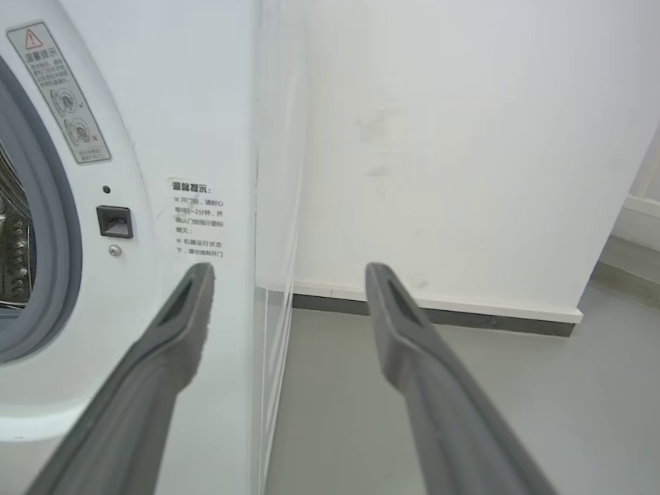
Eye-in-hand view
Operator: What is the true 3D distance from the white wall at (448, 132) to point (651, 209)?
Robot: 37.6 inches.
Operator: Using depth, how far is point (349, 298) from point (300, 494)?
Robot: 18.9 inches.
Operator: Identify the one closer to the camera: point (349, 298) or the white wall at (448, 132).
Robot: The white wall at (448, 132).
Operator: Depth ordering question: point (300, 494) in front of point (653, 258) relative to the camera? Return a boolean.
Robot: True
Operator: how far away is point (651, 209) from the camera in this shot
Robot: 52.1 inches.
